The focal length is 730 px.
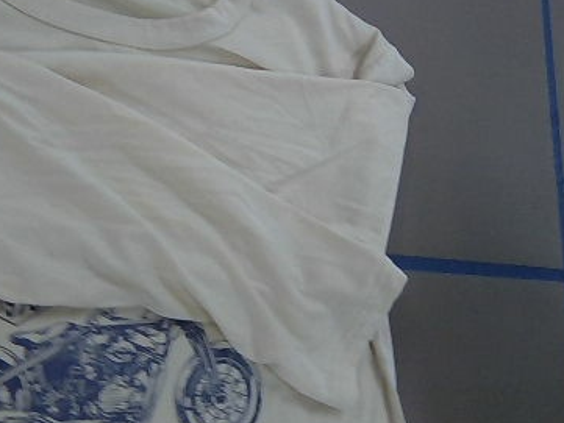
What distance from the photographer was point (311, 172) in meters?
0.45

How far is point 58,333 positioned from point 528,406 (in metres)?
0.34

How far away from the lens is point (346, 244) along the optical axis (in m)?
0.44

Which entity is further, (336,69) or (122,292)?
(336,69)

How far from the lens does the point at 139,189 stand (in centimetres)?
39.4

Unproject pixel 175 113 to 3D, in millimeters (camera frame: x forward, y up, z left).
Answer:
(414, 56, 60)

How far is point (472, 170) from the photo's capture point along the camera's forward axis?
539mm

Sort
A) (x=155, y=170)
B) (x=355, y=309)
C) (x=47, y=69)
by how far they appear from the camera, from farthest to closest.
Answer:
(x=355, y=309) > (x=155, y=170) > (x=47, y=69)

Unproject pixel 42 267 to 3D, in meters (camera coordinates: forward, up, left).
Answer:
(0.359, -0.027, 0.116)

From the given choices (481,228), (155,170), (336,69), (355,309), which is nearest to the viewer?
(155,170)

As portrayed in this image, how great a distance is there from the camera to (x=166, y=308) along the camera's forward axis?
388 millimetres

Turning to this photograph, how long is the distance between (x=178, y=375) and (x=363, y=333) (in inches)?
4.82

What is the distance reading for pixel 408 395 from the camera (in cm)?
47.3

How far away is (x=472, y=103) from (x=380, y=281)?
0.615ft

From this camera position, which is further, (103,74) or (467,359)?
(467,359)

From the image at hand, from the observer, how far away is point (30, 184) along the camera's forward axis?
363 mm

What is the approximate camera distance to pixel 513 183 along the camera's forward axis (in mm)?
560

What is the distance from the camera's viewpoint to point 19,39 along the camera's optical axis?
37.5 cm

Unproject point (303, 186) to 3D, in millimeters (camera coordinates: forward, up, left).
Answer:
(450, 16, -14)

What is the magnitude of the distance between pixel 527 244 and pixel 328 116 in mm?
204

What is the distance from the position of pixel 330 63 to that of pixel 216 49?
8.5 cm

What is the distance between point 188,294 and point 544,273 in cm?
30.5

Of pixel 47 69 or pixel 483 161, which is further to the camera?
pixel 483 161
